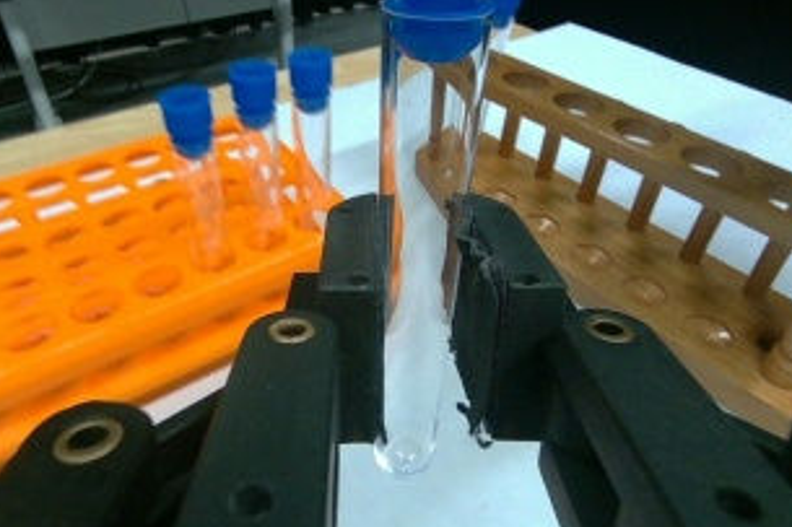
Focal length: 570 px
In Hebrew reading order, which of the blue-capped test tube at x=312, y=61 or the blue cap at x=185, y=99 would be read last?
the blue cap
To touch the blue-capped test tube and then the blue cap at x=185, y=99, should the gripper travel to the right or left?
left
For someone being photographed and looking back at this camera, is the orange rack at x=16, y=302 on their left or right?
right
